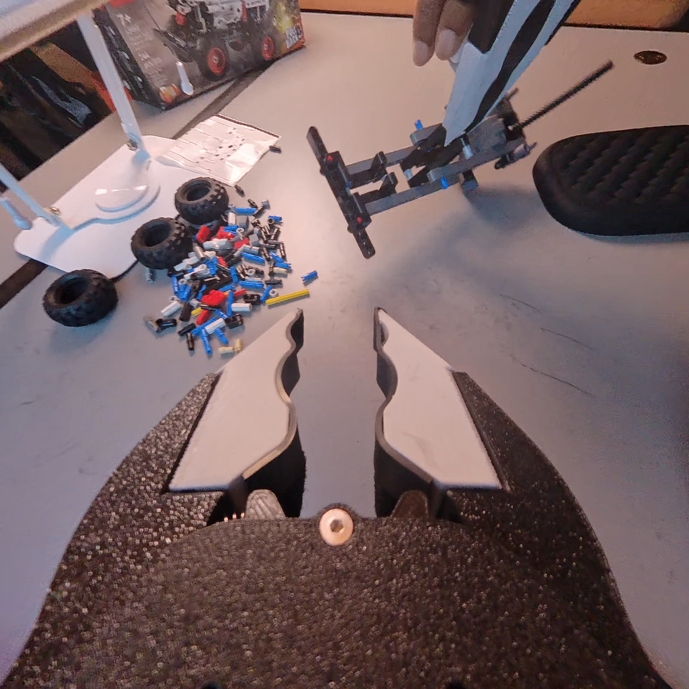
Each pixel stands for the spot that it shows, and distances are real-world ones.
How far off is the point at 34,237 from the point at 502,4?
1.549 ft

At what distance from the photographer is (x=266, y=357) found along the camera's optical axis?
101mm

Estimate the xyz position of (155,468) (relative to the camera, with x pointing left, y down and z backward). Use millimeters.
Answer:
(43, 28, -66)

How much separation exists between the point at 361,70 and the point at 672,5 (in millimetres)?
409

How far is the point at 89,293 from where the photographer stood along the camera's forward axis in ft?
0.84

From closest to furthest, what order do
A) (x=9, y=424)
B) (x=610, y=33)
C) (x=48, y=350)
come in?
1. (x=9, y=424)
2. (x=48, y=350)
3. (x=610, y=33)

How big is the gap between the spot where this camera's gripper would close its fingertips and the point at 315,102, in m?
0.42

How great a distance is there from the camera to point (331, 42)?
1.598 feet

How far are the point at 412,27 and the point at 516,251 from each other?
49.6 centimetres

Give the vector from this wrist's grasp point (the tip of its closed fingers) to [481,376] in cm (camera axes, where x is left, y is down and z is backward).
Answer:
(-10.2, 3.8, -6.3)

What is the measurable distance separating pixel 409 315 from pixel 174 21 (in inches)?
20.11

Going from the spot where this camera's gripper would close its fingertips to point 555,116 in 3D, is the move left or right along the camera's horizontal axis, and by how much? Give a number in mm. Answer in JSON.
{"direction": "right", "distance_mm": 249}

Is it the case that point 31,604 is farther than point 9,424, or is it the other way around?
point 9,424

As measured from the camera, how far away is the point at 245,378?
0.303 feet

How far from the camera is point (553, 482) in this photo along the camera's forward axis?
0.06 meters

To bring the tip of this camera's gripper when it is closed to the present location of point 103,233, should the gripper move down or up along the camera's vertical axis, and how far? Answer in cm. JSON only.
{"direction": "up", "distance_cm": 10.9}

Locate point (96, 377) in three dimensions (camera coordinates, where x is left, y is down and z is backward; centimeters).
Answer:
(21.2, 2.8, -24.7)

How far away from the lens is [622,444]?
0.19 metres

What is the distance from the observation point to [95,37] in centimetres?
26.8

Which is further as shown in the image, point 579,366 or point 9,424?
point 9,424

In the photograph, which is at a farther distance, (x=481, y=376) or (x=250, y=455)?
(x=481, y=376)

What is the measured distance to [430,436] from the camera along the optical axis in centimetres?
7.4

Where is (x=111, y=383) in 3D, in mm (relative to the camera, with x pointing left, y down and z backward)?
(196, 33, -243)

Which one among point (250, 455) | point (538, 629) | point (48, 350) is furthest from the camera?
point (48, 350)

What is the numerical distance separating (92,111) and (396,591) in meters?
2.67

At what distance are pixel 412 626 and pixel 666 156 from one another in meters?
0.42

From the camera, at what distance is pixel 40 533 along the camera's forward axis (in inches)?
7.71
